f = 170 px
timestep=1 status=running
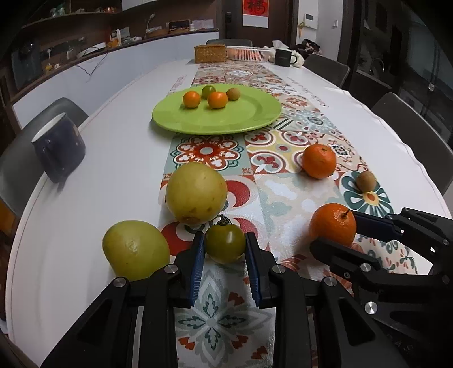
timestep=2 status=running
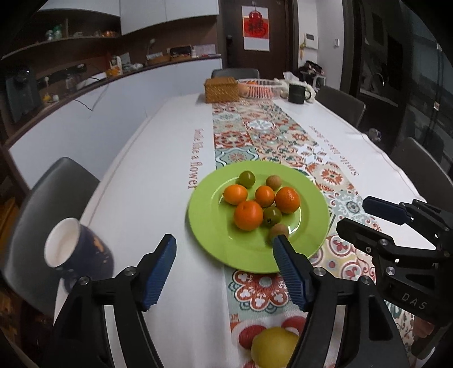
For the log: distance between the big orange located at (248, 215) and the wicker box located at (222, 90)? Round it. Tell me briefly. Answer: roughly 68 centimeters
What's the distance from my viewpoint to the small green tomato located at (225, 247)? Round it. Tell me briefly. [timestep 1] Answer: The depth is 11 centimeters.
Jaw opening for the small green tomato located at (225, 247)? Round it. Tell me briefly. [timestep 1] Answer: My estimate is 3 centimeters.
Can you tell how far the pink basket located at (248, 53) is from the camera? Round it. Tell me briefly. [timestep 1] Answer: 67 centimeters or so.
